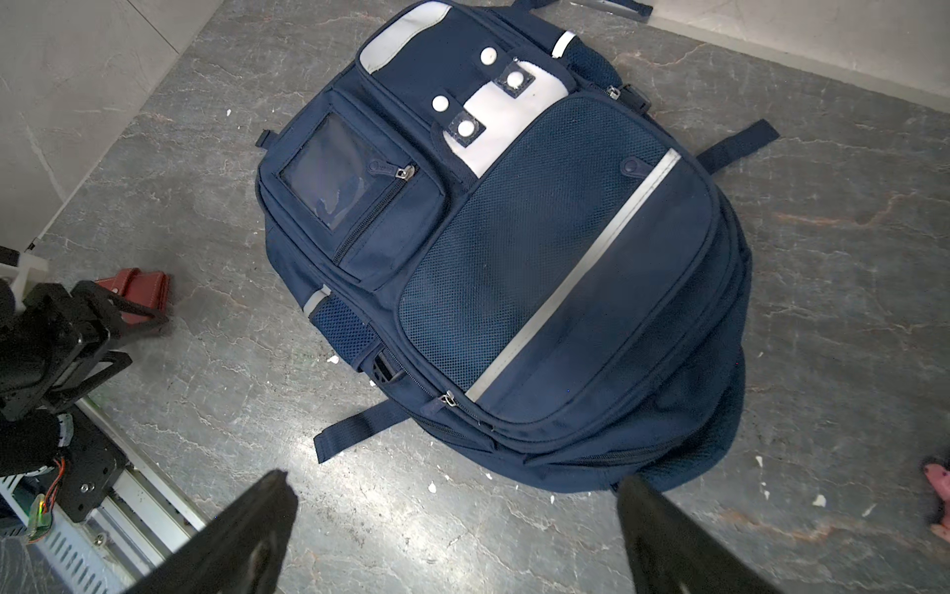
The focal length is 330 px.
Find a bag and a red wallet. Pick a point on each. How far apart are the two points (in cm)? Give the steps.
Bag: at (509, 252), depth ≈ 24.3 cm
Red wallet: at (140, 287), depth ≈ 39.7 cm
Difference in the image plane ≈ 41.5 cm
Depth difference = 39.7 - 24.3 = 15.4 cm
Distance = √(difference in the image plane² + depth difference²) = √(41.5² + 15.4²) = 44.3 cm
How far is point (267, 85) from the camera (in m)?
0.473
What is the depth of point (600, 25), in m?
0.413
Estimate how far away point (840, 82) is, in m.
0.352
